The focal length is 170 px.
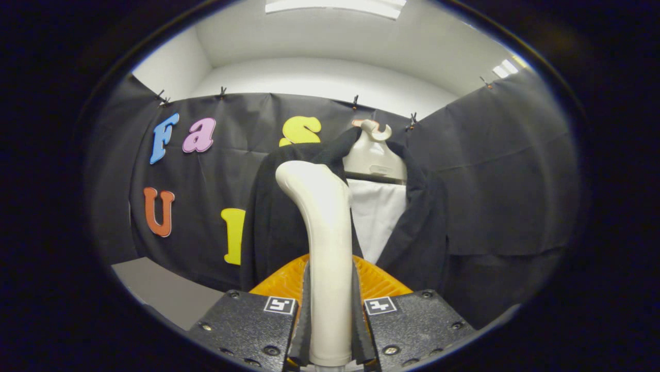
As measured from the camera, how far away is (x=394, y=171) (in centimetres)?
28.1

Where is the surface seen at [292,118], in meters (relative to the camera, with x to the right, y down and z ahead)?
(-0.203, -0.392, 0.716)

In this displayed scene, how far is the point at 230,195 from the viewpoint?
0.631 meters

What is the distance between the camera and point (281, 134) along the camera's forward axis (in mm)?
705

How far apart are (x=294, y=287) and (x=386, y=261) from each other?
0.556ft

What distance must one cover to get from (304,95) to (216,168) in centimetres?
62.1

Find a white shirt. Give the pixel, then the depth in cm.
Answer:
[376, 216], 24.3 cm

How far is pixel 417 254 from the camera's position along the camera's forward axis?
0.231 meters

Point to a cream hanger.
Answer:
[374,155]

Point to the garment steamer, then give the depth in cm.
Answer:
(326,243), 11.1 cm

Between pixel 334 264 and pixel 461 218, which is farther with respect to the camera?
pixel 461 218

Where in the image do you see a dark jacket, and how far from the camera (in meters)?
[417,227], 0.231 meters

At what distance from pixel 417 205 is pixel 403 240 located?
6.8cm

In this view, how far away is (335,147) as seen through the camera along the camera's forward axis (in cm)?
25.1

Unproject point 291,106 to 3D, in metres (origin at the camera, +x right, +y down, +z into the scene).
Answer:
(-0.220, -0.482, 0.726)

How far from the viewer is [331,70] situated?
93.7 cm

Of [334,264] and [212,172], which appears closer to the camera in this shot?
[334,264]

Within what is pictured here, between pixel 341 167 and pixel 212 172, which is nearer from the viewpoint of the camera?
pixel 341 167

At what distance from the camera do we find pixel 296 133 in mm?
715

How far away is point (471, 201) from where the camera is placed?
441 millimetres

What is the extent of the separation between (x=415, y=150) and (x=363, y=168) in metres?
0.712
